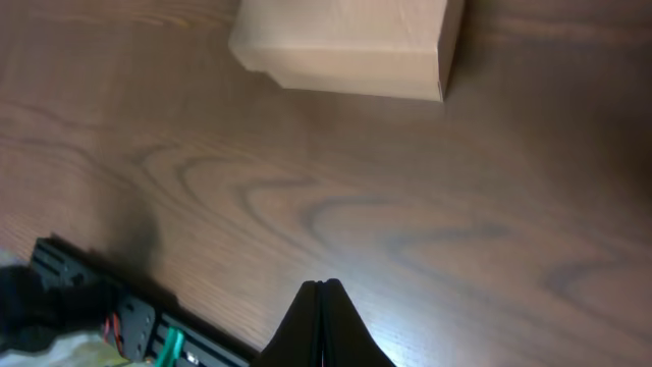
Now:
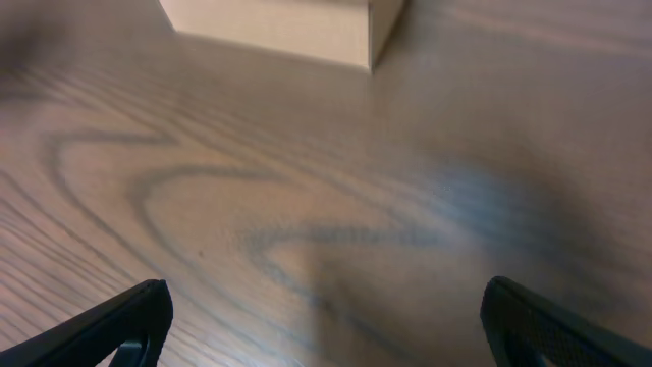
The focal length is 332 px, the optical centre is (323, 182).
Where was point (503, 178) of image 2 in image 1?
[555, 182]
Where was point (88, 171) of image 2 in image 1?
[270, 210]
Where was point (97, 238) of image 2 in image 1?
[294, 251]
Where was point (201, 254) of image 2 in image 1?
[358, 255]
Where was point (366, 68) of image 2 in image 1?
[439, 100]
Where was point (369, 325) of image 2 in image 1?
[468, 288]
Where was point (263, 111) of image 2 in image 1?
[370, 149]
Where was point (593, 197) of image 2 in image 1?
[626, 189]
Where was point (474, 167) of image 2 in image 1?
[532, 176]
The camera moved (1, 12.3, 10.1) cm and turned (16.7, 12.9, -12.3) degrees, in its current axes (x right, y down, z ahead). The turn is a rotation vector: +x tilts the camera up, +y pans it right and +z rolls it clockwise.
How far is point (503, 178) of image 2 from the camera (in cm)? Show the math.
Match in image 1: (555, 182)
Lens distortion: small
Without the rotation = (555, 182) rotated by (-16.7, -12.9, 12.3) degrees = (453, 315)
Disparity in y = 315 - 178 = 137 px
Pixels from centre = 315 - 182 = 133 px
Depth = (focal length · move down - pixels from centre · move ahead) / disparity = (332 · 12.3 - 133 · 10.1) / 137 = (4083.6 - 1343.3) / 137 = 2740.3 / 137 = 20.0 cm
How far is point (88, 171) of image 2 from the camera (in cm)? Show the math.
Match in image 1: (270, 210)
Lens distortion: small
Without the rotation = (270, 210) rotated by (-16.7, -12.9, 12.3) degrees = (166, 295)
Disparity in y = 295 - 171 = 124 px
Pixels from centre = 295 - 182 = 113 px
Depth = (focal length · move down - pixels from centre · move ahead) / disparity = (332 · 12.3 - 113 · 10.1) / 124 = (4083.6 - 1141.3) / 124 = 2942.3 / 124 = 23.7 cm
